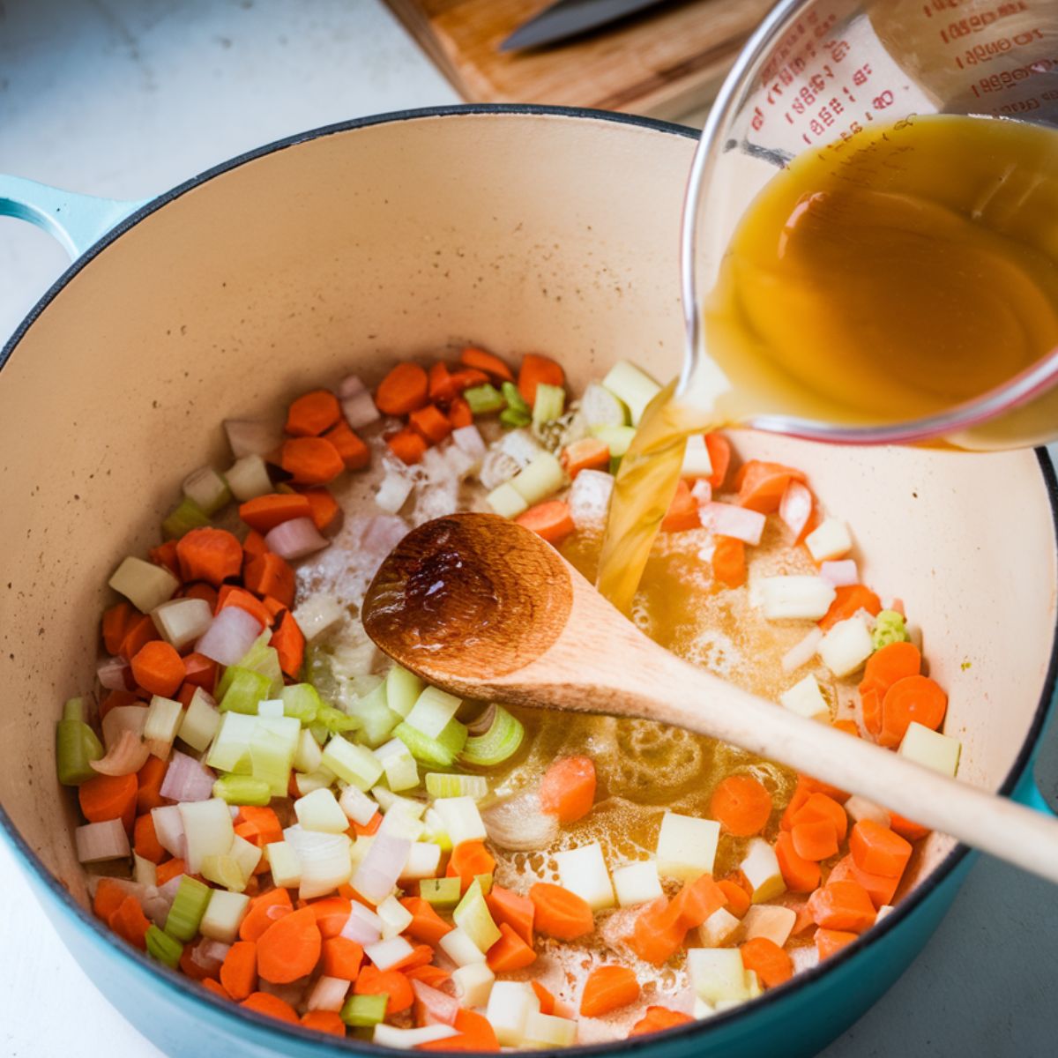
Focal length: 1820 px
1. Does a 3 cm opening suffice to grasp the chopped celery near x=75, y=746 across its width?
Yes.
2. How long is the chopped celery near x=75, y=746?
2.1 cm.
